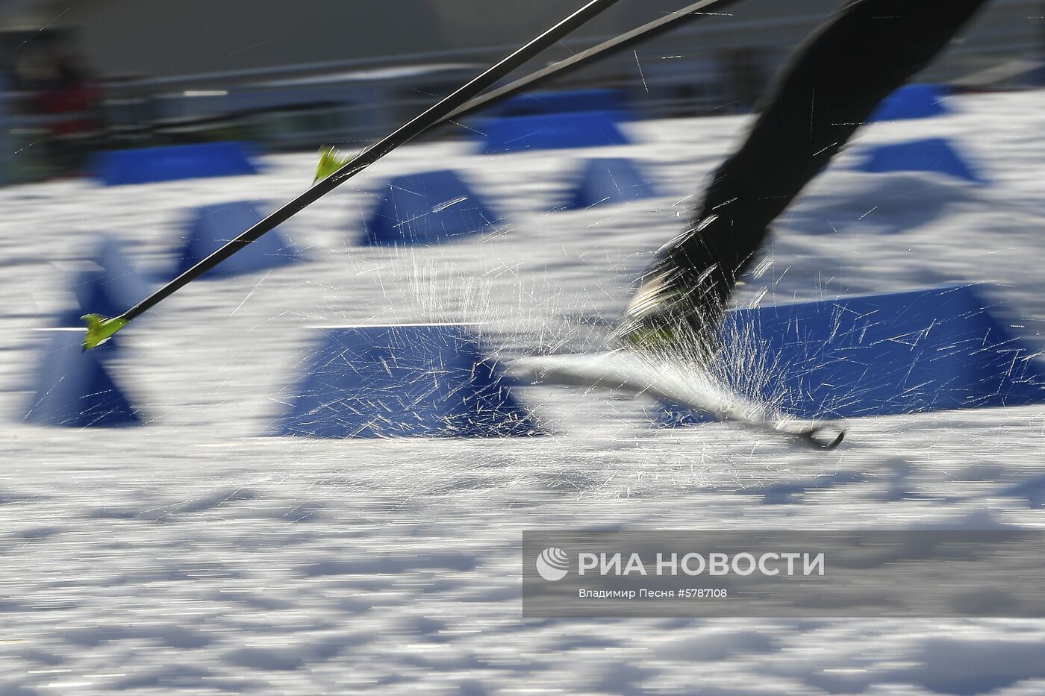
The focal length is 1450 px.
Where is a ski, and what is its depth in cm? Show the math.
Pixel: (673, 391)
Edges: (516, 359), (843, 435)
Size in pixels = √((843 - 516)² + (435 - 359)²) = 336 px
Real size ≈ 52.8 cm
Distance = focal length · real size / size in pixels = 1450 · 52.8 / 336 = 227.9 cm
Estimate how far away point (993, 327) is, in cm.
258.6
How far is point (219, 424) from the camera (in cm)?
242.1
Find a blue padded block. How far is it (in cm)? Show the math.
Pixel: (404, 388)
Edges: (300, 386), (509, 388)
Size in pixels = √((509 - 300)² + (388 - 386)²) = 209 px
Real size ≈ 35.9 cm
Distance = focal length · real size / size in pixels = 1450 · 35.9 / 209 = 249.1 cm
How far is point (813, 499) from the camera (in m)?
2.094
